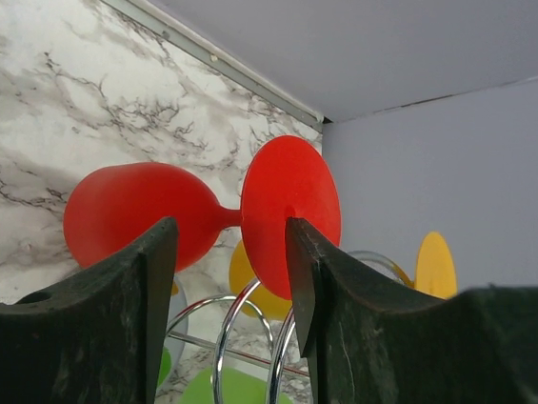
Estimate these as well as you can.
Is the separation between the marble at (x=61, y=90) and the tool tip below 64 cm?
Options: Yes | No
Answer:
Yes
